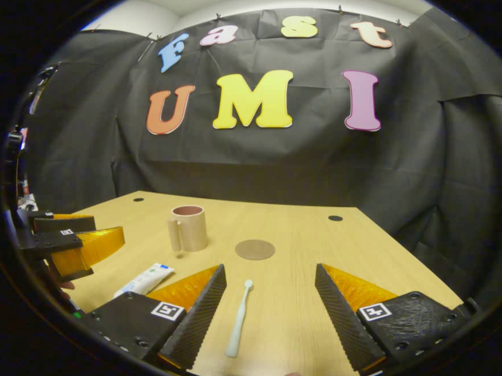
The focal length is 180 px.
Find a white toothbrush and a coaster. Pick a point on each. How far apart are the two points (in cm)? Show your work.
White toothbrush: pixel (240, 318), depth ≈ 18.1 cm
Coaster: pixel (255, 249), depth ≈ 38.5 cm
Offset across the image ≈ 4.1 cm
Depth offset = 38.5 - 18.1 = 20.4 cm
Distance = sqrt(offset across the image^2 + depth offset^2) = sqrt(4.1^2 + 20.4^2) = 20.8 cm
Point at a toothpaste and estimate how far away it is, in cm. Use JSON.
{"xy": [144, 279], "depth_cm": 20.0}
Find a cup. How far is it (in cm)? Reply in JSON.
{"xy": [188, 228], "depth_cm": 33.1}
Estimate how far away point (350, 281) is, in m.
0.107
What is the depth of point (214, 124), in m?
0.743
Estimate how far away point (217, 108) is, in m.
0.731
